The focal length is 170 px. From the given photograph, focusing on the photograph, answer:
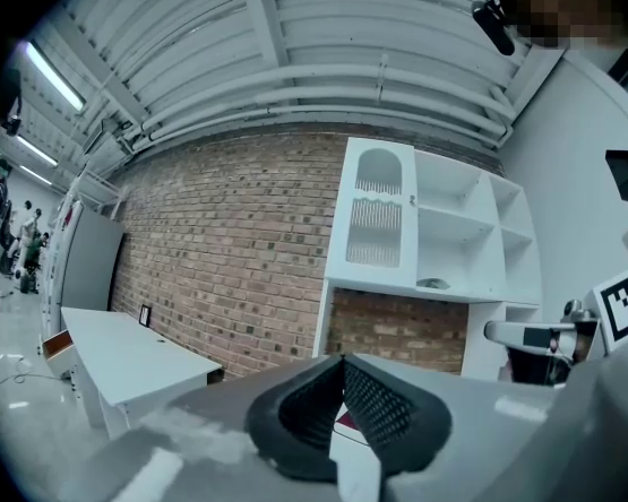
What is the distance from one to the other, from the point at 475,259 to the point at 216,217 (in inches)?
58.19

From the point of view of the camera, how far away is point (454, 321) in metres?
0.653

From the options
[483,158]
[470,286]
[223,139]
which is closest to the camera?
[470,286]

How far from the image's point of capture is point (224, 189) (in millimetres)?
1124

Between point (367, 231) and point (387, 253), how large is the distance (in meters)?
0.103

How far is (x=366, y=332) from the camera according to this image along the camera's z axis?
725 mm

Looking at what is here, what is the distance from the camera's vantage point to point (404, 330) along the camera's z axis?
2.276 feet

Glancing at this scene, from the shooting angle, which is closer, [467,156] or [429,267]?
[429,267]

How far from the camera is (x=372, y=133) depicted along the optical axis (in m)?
1.098

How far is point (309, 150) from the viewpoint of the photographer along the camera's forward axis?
111.2 cm

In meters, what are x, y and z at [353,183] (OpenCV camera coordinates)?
(0.143, -0.254, 0.611)

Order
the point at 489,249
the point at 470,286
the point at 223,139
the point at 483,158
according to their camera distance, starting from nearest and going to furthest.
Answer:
the point at 489,249
the point at 470,286
the point at 483,158
the point at 223,139

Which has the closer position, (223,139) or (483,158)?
(483,158)

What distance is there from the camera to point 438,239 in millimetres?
723

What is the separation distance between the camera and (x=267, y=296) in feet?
2.818

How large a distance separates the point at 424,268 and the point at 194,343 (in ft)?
4.389

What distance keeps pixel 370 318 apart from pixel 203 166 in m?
1.644

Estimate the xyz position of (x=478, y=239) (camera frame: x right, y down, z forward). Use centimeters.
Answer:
(75.0, -7.3, 58.4)

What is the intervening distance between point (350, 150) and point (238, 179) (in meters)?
0.821

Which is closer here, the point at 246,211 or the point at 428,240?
the point at 428,240

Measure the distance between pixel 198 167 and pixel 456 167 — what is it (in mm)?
1779

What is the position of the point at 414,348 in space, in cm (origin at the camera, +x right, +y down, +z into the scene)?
(47.7, 47.1, 65.7)

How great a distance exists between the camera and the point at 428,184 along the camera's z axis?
2.574 feet
